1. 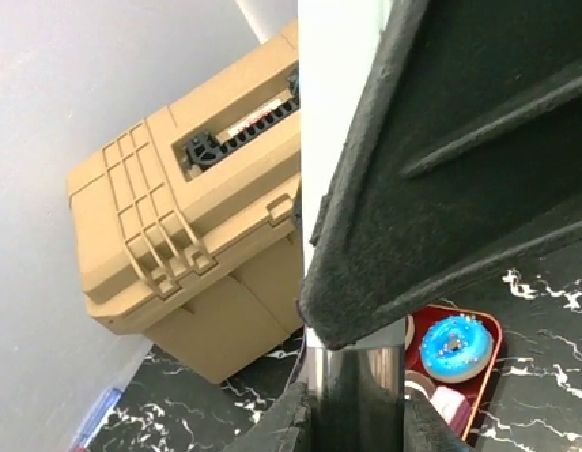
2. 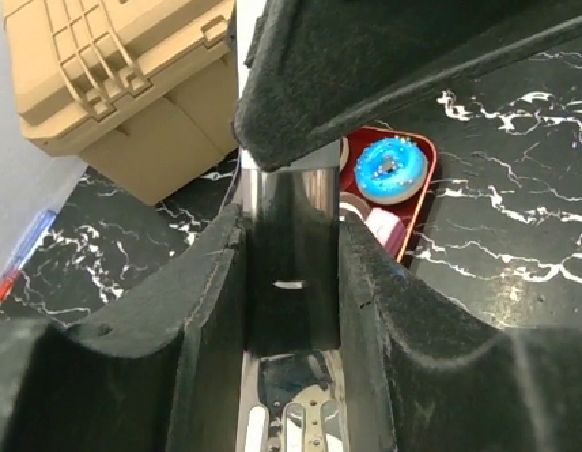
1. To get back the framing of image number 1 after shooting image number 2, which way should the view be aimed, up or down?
up
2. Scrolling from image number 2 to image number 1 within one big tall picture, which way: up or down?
up
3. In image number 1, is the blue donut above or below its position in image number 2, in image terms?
below
